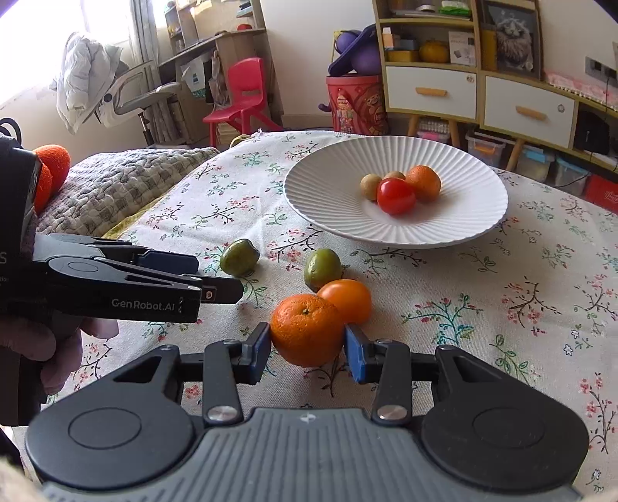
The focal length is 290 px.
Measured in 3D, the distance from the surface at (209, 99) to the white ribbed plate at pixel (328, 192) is 158.2 cm.
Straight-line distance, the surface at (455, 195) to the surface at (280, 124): 167.2 cm.
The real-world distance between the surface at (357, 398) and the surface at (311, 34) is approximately 160.5 cm.
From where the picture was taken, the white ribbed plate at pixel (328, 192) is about 27.1 cm away.
